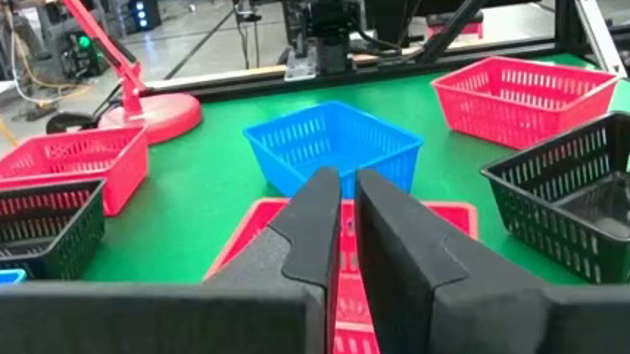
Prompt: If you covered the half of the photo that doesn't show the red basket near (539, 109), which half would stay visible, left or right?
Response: Right.

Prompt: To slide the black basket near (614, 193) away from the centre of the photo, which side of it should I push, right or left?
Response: Left.

